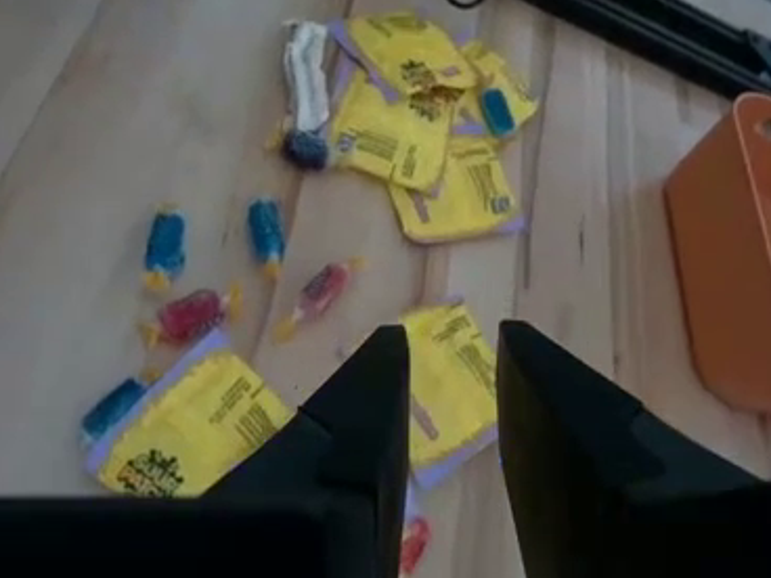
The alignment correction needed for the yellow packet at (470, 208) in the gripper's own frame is 48 mm right and 72 mm down.
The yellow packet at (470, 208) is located 300 mm from the end effector's fingertips.
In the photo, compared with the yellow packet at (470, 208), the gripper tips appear lower.
